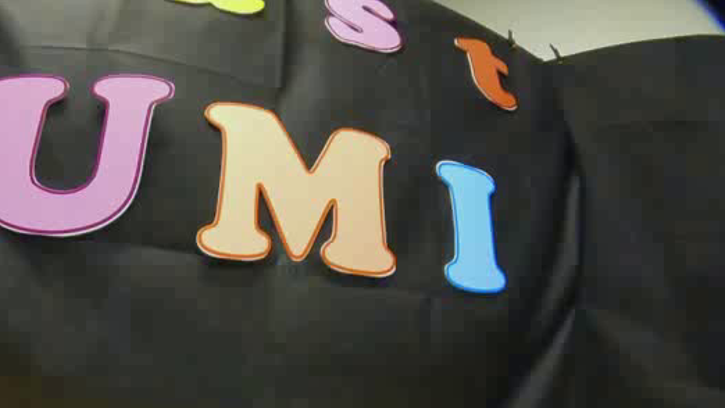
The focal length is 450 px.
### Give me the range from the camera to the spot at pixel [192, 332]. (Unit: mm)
I'd estimate 574 mm.

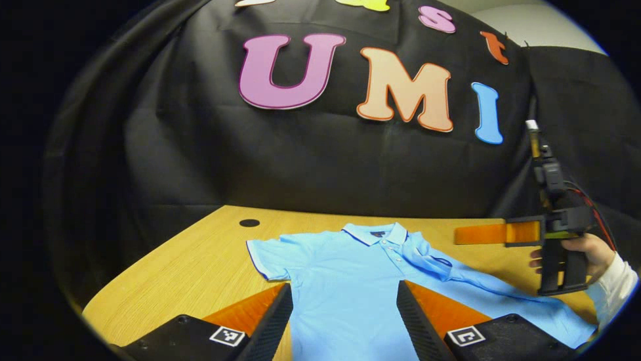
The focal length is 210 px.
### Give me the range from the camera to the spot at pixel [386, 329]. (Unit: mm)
I'd estimate 169 mm.

